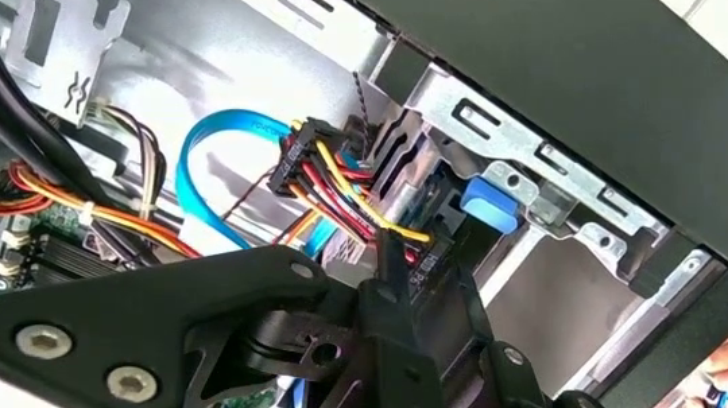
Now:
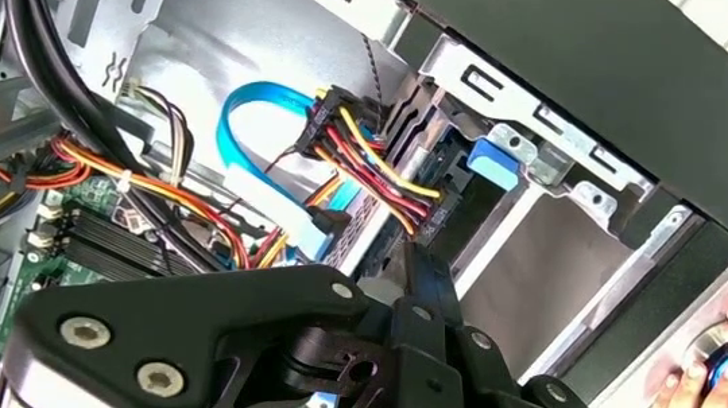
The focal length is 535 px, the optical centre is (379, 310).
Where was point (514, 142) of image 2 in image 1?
[512, 180]
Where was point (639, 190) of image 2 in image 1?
[653, 234]
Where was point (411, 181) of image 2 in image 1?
[397, 222]
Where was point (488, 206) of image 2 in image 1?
[484, 249]
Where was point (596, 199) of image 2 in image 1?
[604, 242]
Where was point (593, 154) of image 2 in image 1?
[602, 196]
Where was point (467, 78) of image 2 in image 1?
[459, 113]
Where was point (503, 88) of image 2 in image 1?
[500, 124]
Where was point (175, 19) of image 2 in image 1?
[146, 33]
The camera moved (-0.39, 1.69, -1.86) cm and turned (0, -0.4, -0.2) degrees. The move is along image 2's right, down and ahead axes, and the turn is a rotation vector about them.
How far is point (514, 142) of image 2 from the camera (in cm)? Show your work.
Same point in image 1: (512, 180)
Lens distortion: small
Without the rotation = (512, 180) rotated by (0, 0.4, 0.2) degrees = (516, 180)
Disparity in y = 180 - 142 = 38 px
Pixels from centre = 180 - 310 = -130 px
Depth = (focal length * move down - pixels from centre * move ahead) / disparity = (535 * 1.69 - (-130) * (-1.86)) / 38 = (904.15 - 241.8) / 38 = 662.35 / 38 = 17.4 cm
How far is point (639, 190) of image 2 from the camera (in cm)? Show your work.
Same point in image 1: (653, 234)
Lens distortion: small
Without the rotation = (653, 234) rotated by (0, 0.4, 0.2) degrees = (658, 235)
Disparity in y = 235 - 190 = 45 px
Pixels from centre = 235 - 310 = -75 px
Depth = (focal length * move down - pixels from centre * move ahead) / disparity = (535 * 1.69 - (-75) * (-1.86)) / 45 = (904.15 - 139.5) / 45 = 764.65 / 45 = 17.0 cm
